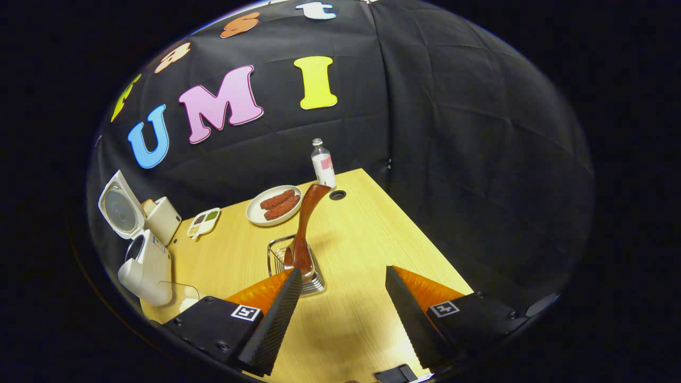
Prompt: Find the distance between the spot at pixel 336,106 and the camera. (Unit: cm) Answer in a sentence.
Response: Along the camera's viewing axis, the spot at pixel 336,106 is 64.5cm out.

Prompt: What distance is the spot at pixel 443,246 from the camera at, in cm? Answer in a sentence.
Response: In camera coordinates, the spot at pixel 443,246 has a depth of 77.5cm.

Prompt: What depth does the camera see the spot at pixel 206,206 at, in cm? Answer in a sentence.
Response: The camera sees the spot at pixel 206,206 at a depth of 66.3cm.

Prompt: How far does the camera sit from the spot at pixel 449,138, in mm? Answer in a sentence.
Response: The spot at pixel 449,138 appears at a camera distance of 565mm.

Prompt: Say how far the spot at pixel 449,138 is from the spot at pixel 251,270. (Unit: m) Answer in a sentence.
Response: A string stretched from the spot at pixel 449,138 to the spot at pixel 251,270 would measure 0.832m.

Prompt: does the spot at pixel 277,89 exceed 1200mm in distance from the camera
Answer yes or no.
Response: No.

